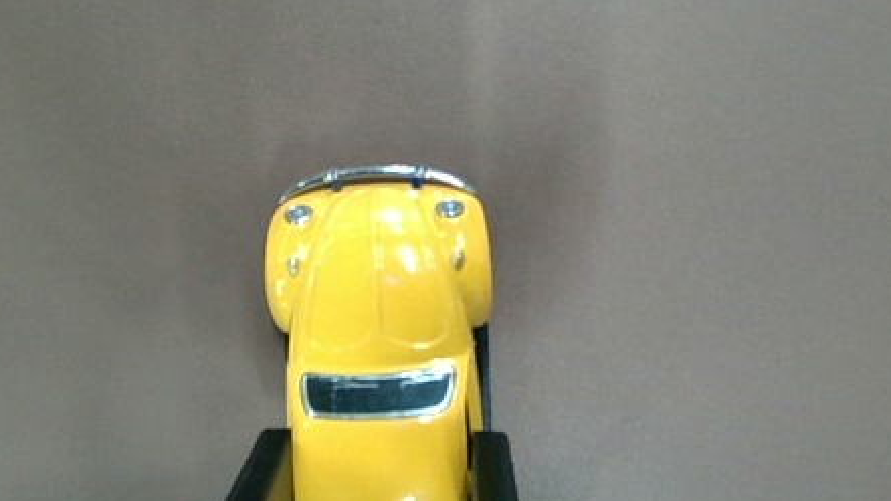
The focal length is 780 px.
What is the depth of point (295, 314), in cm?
15.4
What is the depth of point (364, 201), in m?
0.155
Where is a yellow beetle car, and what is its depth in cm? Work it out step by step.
Pixel: (378, 261)
Edge pixels: (287, 411), (483, 411)
Apparent span = 483 - 287 = 196 px
Real span: about 3.9 cm
Distance from the camera = focal length * real span / apparent span = 780 * 3.9 / 196 = 15.5 cm
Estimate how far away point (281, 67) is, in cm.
17.0
